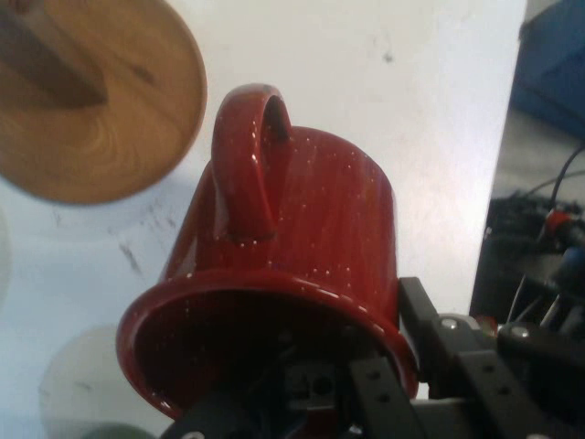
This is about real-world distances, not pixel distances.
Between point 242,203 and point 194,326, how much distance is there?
0.073m

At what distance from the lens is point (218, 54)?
1.188 ft

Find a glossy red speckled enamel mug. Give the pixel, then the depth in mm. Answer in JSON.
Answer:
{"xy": [292, 266], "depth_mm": 134}

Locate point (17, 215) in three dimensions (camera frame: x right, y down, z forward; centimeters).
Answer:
(-17.3, -0.2, 35.1)

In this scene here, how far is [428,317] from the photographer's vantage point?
0.146 m

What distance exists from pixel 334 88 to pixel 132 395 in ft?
0.778

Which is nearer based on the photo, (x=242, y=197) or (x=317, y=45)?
(x=242, y=197)

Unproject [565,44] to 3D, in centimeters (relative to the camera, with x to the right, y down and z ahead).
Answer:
(33.7, -21.7, 69.2)

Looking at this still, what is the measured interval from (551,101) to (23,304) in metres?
0.675

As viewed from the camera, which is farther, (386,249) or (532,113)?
(532,113)

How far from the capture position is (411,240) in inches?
14.39

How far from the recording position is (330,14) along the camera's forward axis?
0.368 m

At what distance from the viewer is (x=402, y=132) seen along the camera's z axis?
368mm

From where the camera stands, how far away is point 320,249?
143 mm

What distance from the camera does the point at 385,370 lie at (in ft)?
0.370

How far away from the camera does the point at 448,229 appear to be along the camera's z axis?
367 mm

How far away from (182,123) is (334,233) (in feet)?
0.725

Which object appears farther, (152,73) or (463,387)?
(152,73)
